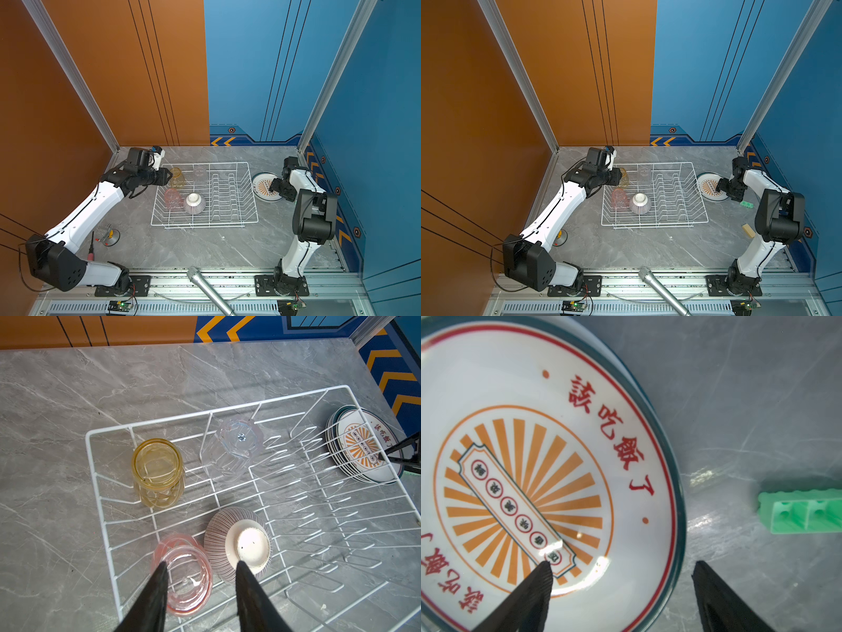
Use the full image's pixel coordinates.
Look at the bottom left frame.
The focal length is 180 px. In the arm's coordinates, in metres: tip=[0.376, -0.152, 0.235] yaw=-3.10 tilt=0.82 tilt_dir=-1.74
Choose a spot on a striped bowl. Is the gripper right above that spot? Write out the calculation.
Striped bowl: at (238, 545)
Spot straight below the gripper: (179, 554)
Error right in the picture ≈ 0.082 m
Error up in the picture ≈ 0.006 m
Picture right, in the arm's axes = (cos(yaw), sin(yaw)) = (cos(-3.10), sin(-3.10)) = (-0.999, -0.042)
Picture up, in the arm's axes = (-sin(yaw), cos(yaw)) = (0.042, -0.999)
Move = error right * picture right + error up * picture up = 0.082 * (-0.999, -0.042) + 0.006 * (0.042, -0.999) = (-0.082, -0.009) m
Goal = tip + move = (0.376, -0.152) + (-0.082, -0.009) = (0.294, -0.161) m
Length of the move = sqrt((-0.082)^2 + (-0.009)^2) = 0.082 m
Lined up (within 0.02 m)? 0.082 >= 0.02, so no
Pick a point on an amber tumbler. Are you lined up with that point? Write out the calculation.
Amber tumbler: at (156, 472)
Spot straight below the gripper: (179, 554)
Error right in the picture ≈ -0.030 m
Error up in the picture ≈ 0.085 m
Picture right, in the arm's axes = (cos(yaw), sin(yaw)) = (cos(-3.10), sin(-3.10)) = (-0.999, -0.042)
Picture up, in the arm's axes = (-sin(yaw), cos(yaw)) = (0.042, -0.999)
Move = error right * picture right + error up * picture up = -0.030 * (-0.999, -0.042) + 0.085 * (0.042, -0.999) = (0.034, -0.084) m
Goal = tip + move = (0.376, -0.152) + (0.034, -0.084) = (0.410, -0.236) m
Length of the move = sqrt(0.034^2 + (-0.084)^2) = 0.091 m
Lined up (within 0.02 m)? 0.091 >= 0.02, so no
